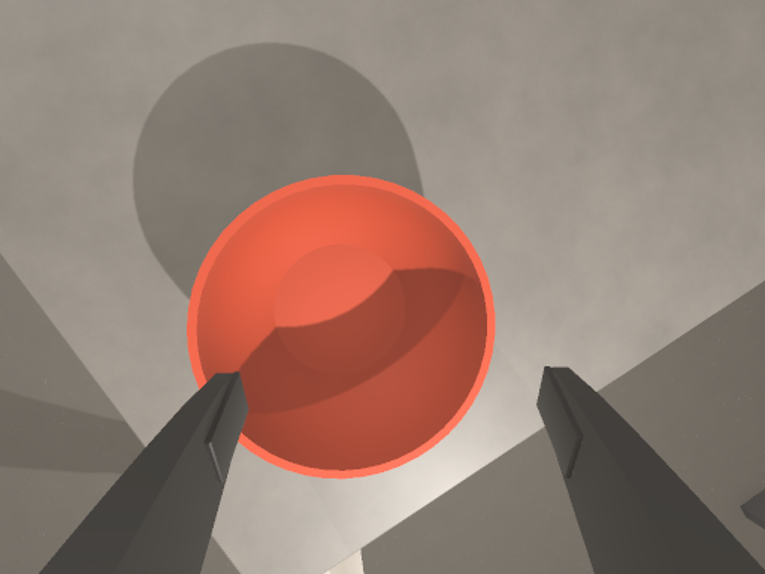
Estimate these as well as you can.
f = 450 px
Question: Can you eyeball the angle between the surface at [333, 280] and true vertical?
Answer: 90°

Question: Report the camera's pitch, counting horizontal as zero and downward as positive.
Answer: 80°

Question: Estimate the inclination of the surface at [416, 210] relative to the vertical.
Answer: 7°

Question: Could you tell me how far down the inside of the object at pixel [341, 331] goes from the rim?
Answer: 7.8 centimeters

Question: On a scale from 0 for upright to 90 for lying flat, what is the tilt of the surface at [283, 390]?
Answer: 31°

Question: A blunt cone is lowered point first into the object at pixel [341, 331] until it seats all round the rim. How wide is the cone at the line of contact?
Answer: 15.6 centimeters

